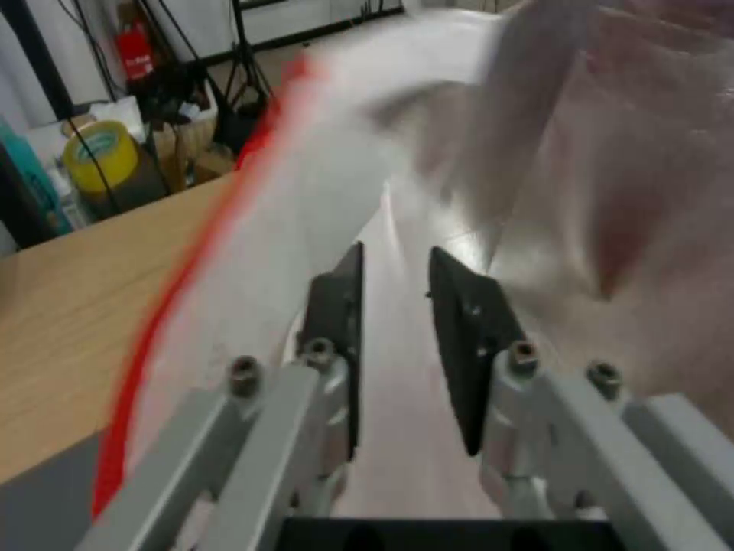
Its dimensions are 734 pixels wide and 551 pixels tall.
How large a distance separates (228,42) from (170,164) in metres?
1.323

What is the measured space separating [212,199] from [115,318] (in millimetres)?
185

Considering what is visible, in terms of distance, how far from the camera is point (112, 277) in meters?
0.476

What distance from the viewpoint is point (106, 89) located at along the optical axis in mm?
1431

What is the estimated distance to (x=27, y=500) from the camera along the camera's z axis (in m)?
0.332

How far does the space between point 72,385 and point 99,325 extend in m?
0.061

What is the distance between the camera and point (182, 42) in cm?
240.0

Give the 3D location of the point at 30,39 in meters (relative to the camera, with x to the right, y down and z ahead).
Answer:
(-0.838, -0.444, 0.915)

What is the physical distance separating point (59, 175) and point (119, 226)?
324mm

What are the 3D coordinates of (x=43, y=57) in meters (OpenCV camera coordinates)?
(-0.835, -0.425, 0.945)

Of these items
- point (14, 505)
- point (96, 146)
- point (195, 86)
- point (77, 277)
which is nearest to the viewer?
point (14, 505)

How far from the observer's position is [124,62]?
6.421ft

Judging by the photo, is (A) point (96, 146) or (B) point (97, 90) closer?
(A) point (96, 146)

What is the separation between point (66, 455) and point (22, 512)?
4.2 cm

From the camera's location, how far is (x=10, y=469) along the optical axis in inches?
13.66

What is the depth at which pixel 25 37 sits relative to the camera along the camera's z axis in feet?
2.979

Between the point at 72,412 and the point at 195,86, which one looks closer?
the point at 72,412

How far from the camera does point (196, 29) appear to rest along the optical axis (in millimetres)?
2447

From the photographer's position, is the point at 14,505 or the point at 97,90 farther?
the point at 97,90

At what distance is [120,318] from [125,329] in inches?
0.68

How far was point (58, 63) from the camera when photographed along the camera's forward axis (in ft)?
4.102

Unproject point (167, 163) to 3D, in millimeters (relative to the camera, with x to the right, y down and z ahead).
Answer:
(-850, -364, 1574)

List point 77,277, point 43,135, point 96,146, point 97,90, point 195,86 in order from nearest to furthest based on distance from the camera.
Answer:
point 77,277 < point 96,146 < point 43,135 < point 97,90 < point 195,86
